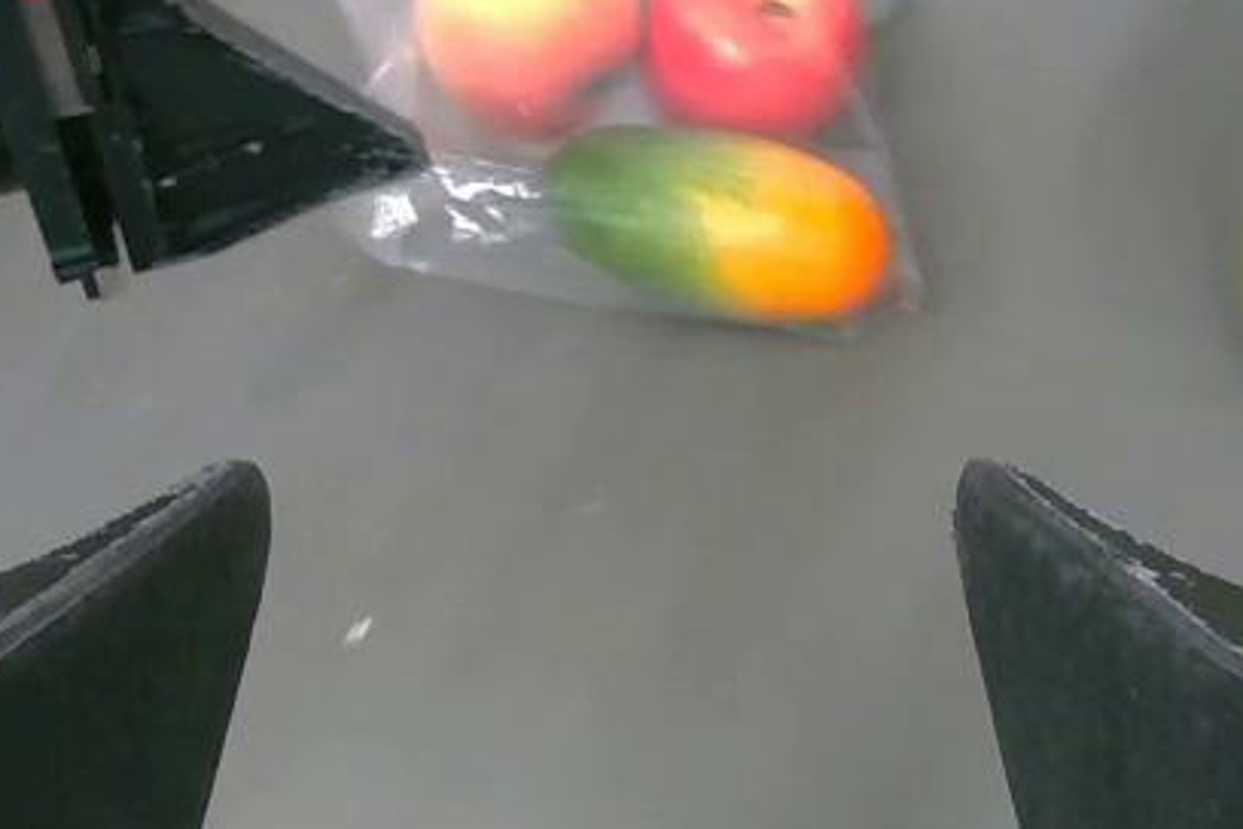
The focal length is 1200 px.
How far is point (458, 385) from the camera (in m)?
0.440
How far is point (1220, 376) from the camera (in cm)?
37.2
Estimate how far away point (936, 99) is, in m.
0.447
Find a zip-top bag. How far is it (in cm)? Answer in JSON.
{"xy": [616, 105], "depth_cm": 40.6}
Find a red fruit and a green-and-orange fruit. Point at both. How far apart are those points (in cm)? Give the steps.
Red fruit: pixel (754, 22), depth ≈ 39.3 cm
Green-and-orange fruit: pixel (714, 217), depth ≈ 36.9 cm
Gap across the image ≈ 6.8 cm
Depth gap = 39.3 - 36.9 = 2.4 cm
Distance = √(gap across the image² + depth gap²) = √(6.8² + 2.4²) = 7.2 cm
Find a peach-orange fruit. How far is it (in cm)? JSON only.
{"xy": [525, 16], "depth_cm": 39.2}
